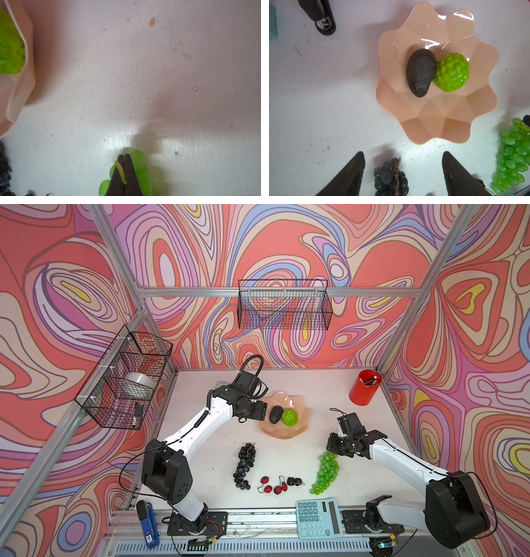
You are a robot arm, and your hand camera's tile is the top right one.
- What's the depth to the fruit bowl at pixel [440, 118]?
- 24.4 cm
- Checking: how far is point [356, 43] from my camera right now?
- 24.5 cm
- Checking: how far is point [420, 154] from my camera right now?
- 26.8 cm
- Say whether point [305, 96] sits closer to the lens than point [489, 186] does. Answer yes or no.
- Yes
- In terms of distance to the camera, which is greater: point [416, 63] or point [517, 110]?
- Point [517, 110]
- Depth to point [294, 122], please.
- 23.3 cm
- Give an estimate of the distance between point [416, 63] and the fruit bowl at pixel [440, 118].
- 12.8 cm
- Point [420, 154] and point [489, 186]: distance?
- 22.2 cm
